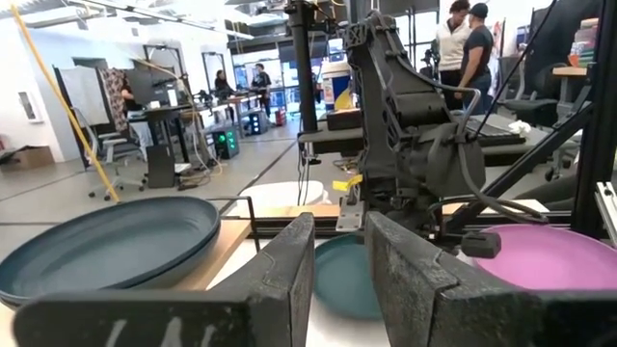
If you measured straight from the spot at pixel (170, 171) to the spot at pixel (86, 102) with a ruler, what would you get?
2.39 meters.
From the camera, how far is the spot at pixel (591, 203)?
0.52 meters.
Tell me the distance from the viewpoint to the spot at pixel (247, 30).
5.32 meters.
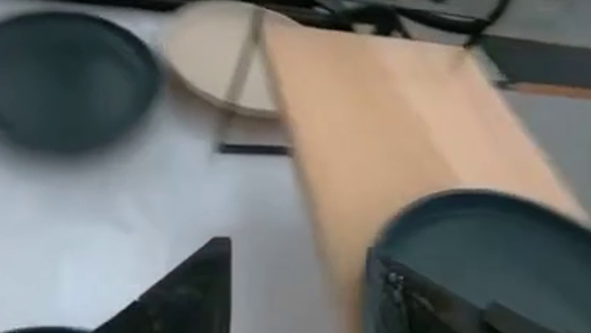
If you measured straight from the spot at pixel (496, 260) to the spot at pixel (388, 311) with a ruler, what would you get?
0.22 meters.
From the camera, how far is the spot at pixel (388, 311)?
0.09 meters.
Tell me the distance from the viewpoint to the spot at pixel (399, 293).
0.09 meters.
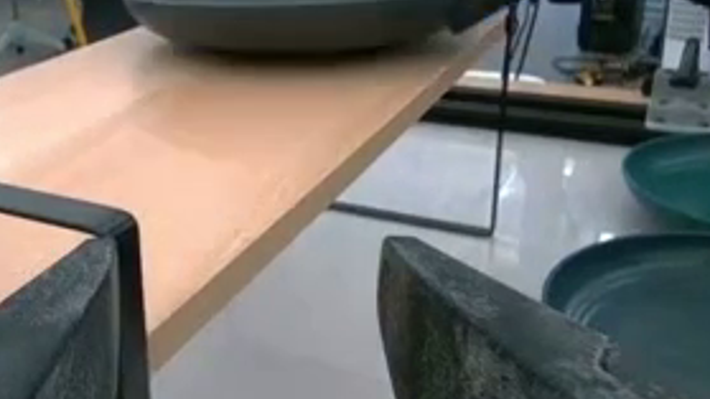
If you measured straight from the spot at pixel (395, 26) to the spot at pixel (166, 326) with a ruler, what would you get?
0.25 meters.
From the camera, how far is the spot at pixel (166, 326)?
0.19 meters.
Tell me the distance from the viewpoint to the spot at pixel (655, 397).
0.07 meters.
